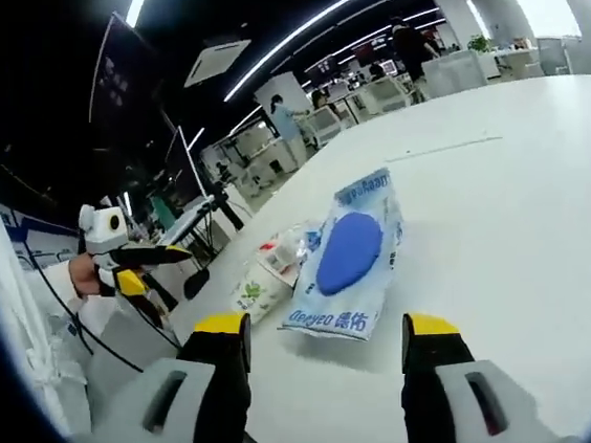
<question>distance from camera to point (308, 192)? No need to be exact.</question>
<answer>63cm</answer>
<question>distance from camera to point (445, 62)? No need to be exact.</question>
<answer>94cm</answer>
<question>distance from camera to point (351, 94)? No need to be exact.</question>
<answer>312cm</answer>
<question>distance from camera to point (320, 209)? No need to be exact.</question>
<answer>49cm</answer>
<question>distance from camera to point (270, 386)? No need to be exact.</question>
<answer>20cm</answer>
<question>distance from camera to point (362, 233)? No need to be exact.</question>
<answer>24cm</answer>
